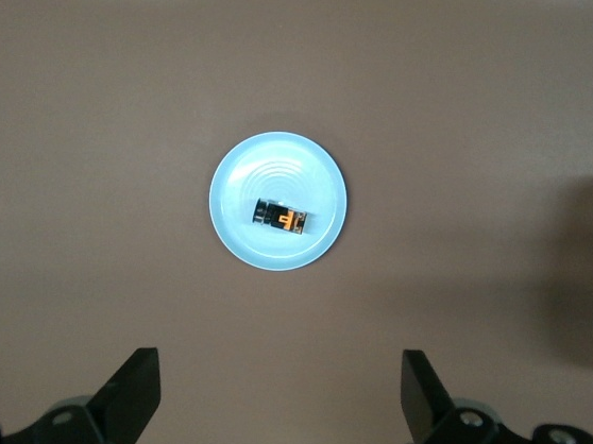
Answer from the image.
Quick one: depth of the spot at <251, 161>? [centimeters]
Approx. 56.2 cm
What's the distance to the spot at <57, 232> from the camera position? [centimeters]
Approx. 60.9 cm
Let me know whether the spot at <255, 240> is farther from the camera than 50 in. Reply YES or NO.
NO
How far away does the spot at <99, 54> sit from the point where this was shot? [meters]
Approx. 0.583 m
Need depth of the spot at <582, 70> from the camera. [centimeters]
Approx. 51.2 cm
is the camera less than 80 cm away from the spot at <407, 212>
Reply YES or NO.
YES
